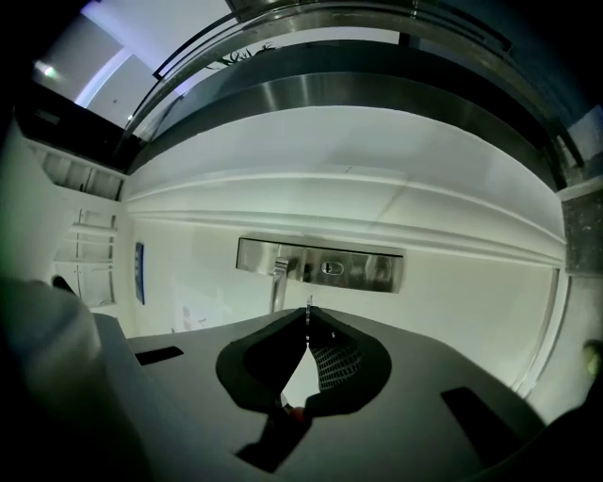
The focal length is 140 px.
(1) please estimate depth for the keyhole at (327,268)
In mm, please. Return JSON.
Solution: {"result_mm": 236}
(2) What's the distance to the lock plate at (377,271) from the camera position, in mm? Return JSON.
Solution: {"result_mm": 217}
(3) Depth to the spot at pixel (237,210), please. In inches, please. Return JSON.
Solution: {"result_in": 10.0}
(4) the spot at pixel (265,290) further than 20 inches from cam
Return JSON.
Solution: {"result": false}
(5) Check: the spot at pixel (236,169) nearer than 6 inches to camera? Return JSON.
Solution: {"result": false}
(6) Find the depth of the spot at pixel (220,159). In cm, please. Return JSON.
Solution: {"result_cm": 28.7}
